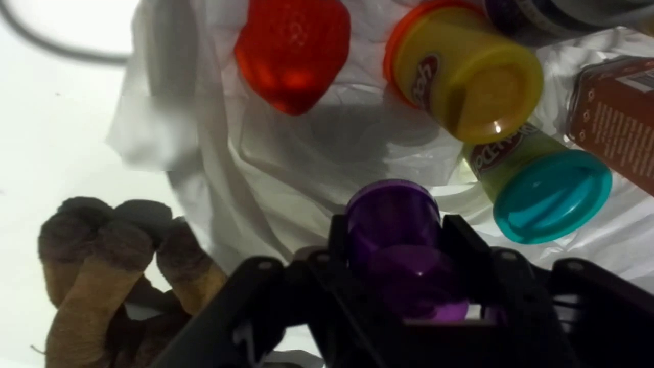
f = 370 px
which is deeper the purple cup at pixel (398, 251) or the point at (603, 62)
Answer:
The point at (603, 62).
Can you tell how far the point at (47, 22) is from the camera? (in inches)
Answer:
Approx. 6 in.
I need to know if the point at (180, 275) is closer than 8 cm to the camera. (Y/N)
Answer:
N.
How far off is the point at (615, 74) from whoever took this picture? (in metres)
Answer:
Approx. 0.18 m.
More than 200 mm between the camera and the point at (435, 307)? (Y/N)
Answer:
N.
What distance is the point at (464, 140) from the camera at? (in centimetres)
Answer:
Approx. 14 cm.
